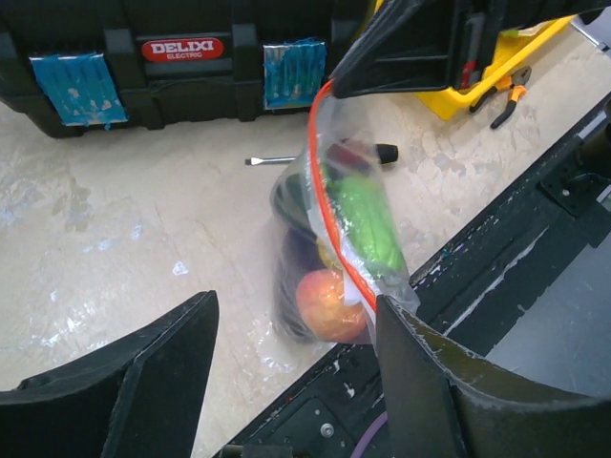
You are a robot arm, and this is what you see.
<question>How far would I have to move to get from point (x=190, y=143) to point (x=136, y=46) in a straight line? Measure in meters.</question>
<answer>0.152</answer>
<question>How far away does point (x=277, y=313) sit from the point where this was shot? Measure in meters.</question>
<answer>0.465</answer>
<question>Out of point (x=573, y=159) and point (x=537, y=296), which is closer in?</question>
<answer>point (x=537, y=296)</answer>
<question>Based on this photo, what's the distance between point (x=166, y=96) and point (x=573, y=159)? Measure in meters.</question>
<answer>0.552</answer>
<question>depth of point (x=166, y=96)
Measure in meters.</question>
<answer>0.454</answer>
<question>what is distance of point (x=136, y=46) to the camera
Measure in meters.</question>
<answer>0.401</answer>
